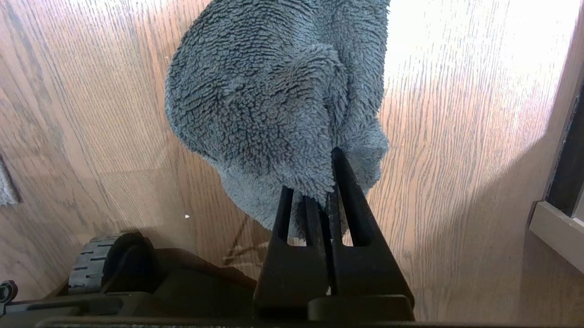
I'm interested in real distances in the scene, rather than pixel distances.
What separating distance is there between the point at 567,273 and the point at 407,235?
1.161 feet

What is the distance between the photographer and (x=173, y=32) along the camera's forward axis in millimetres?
403

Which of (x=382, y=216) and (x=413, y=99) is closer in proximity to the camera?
(x=413, y=99)

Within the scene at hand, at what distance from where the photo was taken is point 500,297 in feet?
1.952

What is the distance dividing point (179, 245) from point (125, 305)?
0.192 m

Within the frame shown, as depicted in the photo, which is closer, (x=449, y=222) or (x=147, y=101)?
(x=147, y=101)

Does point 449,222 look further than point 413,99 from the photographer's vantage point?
Yes

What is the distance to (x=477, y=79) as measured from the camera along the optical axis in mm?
428

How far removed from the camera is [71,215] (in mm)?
518

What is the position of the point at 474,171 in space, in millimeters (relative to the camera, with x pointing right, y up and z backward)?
(309, -19, -485)

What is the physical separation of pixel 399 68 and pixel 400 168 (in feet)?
0.529

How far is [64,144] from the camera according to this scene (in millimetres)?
466

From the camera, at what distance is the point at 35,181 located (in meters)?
0.492

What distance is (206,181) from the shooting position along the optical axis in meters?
0.491

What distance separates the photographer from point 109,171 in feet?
1.587

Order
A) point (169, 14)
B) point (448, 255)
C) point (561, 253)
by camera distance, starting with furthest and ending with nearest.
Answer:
1. point (448, 255)
2. point (561, 253)
3. point (169, 14)

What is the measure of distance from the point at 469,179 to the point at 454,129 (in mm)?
99

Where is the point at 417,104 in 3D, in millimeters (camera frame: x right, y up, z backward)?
(192, 85, -442)

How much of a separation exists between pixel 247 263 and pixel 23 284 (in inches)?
18.07

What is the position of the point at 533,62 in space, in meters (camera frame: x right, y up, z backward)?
(0.352, 0.141, -0.416)

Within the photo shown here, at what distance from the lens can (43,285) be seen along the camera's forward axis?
58.3 cm

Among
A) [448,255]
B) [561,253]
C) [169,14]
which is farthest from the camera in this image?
[448,255]

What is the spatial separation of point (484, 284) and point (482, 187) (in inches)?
9.18
